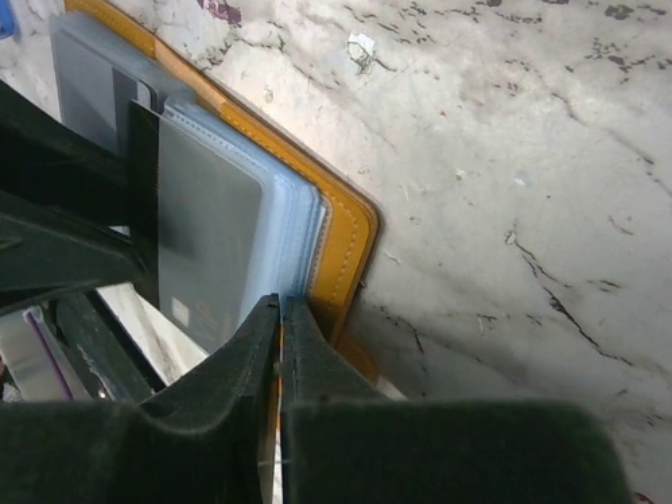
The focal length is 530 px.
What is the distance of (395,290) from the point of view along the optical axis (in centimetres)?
12.8

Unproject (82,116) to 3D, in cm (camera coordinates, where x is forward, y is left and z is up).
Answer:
(19.0, 9.5, 5.1)

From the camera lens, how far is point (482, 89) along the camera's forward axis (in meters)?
0.094

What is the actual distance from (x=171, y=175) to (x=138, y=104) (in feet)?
0.081

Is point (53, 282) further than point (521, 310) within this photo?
Yes

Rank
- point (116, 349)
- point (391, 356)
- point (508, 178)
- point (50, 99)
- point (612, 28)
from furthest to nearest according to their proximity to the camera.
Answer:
point (116, 349)
point (50, 99)
point (391, 356)
point (508, 178)
point (612, 28)

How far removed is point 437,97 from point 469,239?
1.13 inches

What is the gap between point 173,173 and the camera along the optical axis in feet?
0.521

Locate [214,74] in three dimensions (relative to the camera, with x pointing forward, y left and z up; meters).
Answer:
(0.151, 0.036, 0.052)

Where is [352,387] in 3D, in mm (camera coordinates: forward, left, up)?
(84, -2, -21)

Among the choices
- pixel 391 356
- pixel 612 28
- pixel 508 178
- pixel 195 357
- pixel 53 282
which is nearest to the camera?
pixel 612 28

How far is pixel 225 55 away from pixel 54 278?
8.7 cm

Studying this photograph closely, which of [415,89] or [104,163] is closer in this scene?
[415,89]

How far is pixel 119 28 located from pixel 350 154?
109mm

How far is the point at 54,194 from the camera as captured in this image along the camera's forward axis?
17.8cm

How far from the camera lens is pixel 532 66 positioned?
3.42 inches

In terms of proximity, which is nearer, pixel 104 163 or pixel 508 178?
pixel 508 178

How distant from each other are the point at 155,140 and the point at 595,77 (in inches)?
4.83

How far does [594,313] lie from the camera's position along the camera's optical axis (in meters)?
0.094

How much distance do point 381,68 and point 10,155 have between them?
13.2 centimetres

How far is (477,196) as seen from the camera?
0.338 ft

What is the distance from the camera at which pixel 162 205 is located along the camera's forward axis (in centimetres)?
17.0

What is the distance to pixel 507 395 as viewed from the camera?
0.115 metres
